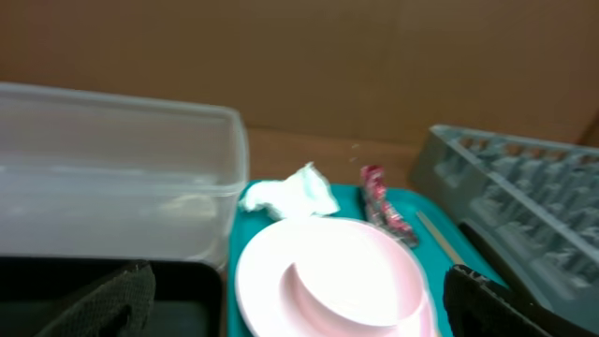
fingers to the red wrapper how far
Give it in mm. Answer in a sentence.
It measures 316 mm.

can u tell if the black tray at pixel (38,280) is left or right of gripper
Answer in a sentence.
For the black tray, it's left.

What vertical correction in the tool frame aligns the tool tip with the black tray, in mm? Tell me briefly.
106 mm down in the tool frame.

